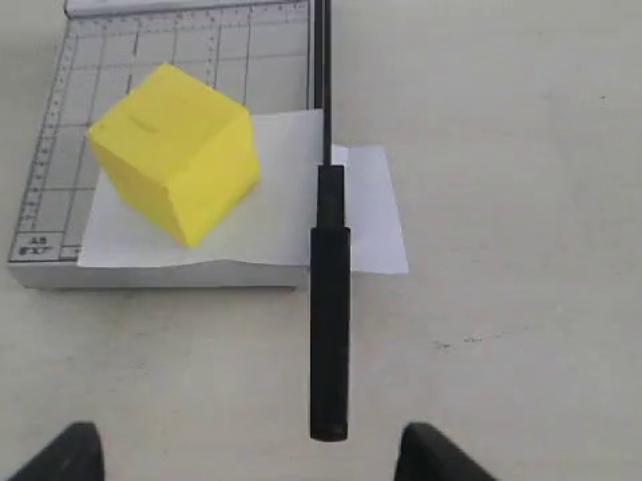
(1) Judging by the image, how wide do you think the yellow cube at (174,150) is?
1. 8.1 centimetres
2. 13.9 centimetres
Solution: 1
